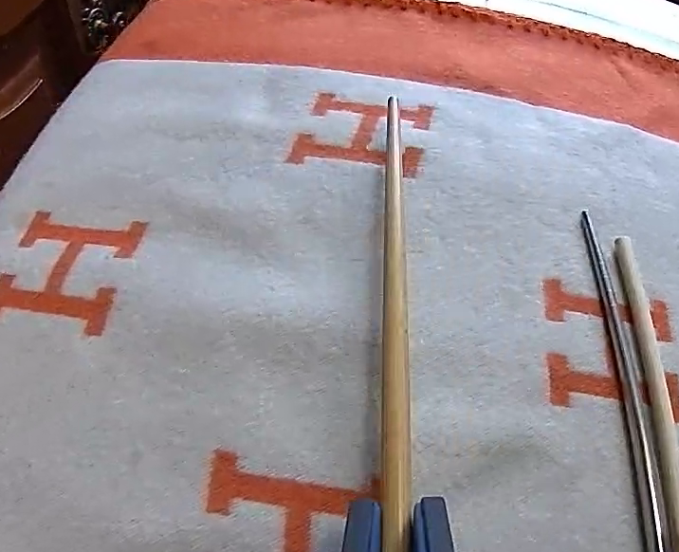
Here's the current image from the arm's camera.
> how far away is point (521, 238) from the camera in this shot
Measure in cm. Format: JSON
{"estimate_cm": 18.6}
> For this photo, is point (281, 513) or point (56, 283) closer to the camera? Format: JSON
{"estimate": "point (281, 513)"}
> Estimate the true distance between point (130, 381) and point (74, 82). Measure in cm. Format: JSON
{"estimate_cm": 31.8}
> How far from the camera would you say point (192, 550) is, in cm? Format: JSON
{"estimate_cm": 12.3}
> Is point (358, 32) nearer to the point the photo was taken from than point (74, 82)? Format: JSON
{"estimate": true}
> how far apart point (192, 550) and point (358, 32)
Measure in cm. Format: JSON
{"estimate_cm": 23.1}
> depth from camera for point (130, 381)
Measure in cm. Format: JSON
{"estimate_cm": 15.0}
